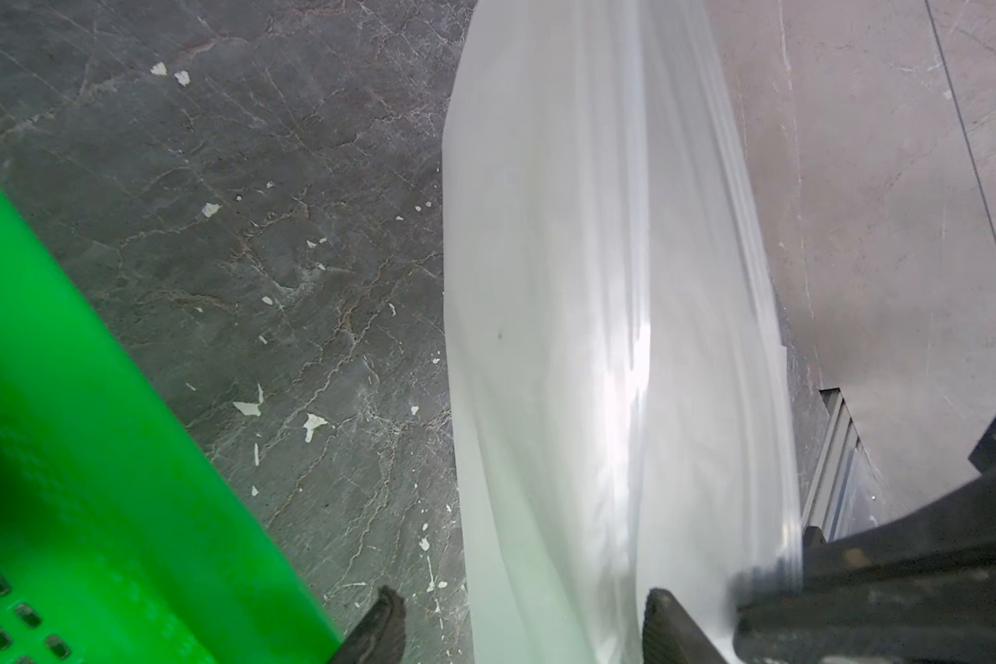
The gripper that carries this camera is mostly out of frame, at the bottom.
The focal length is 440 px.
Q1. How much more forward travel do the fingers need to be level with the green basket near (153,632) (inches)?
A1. To be level with the green basket near (153,632), the gripper must still advance 1 in.

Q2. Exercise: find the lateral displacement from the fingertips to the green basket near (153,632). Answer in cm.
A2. Laterally, the green basket near (153,632) lies away from the gripper tips by 11 cm left.

